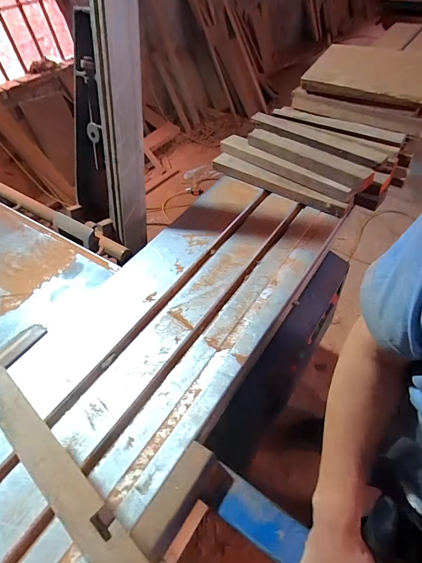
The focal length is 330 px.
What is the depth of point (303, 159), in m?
0.862
